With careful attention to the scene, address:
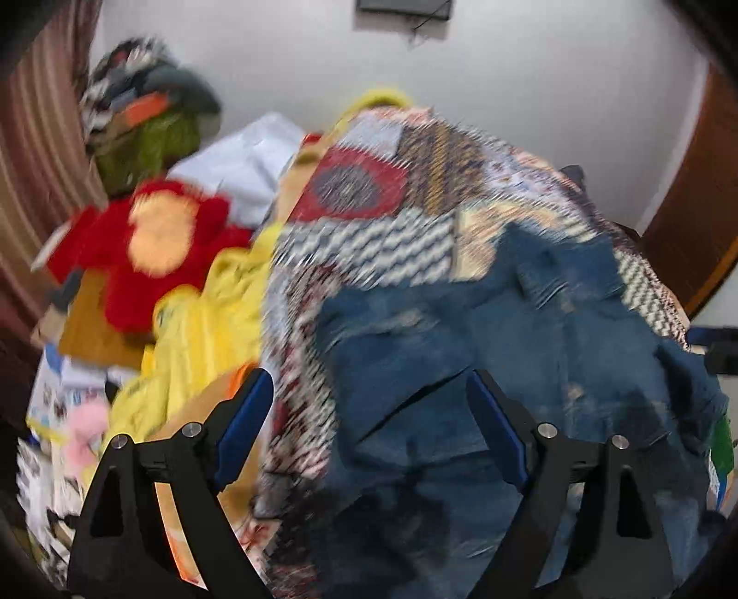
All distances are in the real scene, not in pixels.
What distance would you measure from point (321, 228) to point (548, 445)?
340 mm

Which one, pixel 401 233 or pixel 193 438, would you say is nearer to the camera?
pixel 193 438

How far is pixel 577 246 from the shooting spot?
0.303m

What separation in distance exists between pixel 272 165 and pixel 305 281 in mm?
513

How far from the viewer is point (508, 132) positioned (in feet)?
3.972

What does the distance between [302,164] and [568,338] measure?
0.518m

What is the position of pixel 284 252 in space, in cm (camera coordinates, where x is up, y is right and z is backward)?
(5.2, -9.9, -31.8)

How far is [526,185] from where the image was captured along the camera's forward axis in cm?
52.3

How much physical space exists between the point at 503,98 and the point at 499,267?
134.5 centimetres

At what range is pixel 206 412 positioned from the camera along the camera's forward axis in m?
0.177

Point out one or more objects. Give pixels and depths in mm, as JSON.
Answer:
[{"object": "quilt", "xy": [383, 231], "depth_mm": 351}, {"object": "jacket", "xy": [516, 349], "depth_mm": 261}]

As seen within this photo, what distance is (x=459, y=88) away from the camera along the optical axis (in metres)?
1.061

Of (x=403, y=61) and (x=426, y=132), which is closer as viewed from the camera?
(x=426, y=132)

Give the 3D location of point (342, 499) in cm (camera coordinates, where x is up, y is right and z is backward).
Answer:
(-17.2, -2.3, -19.5)

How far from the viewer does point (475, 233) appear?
36.1cm

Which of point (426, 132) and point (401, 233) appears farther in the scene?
point (426, 132)

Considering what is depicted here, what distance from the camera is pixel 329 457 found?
0.756 ft

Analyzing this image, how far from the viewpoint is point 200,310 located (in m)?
0.266
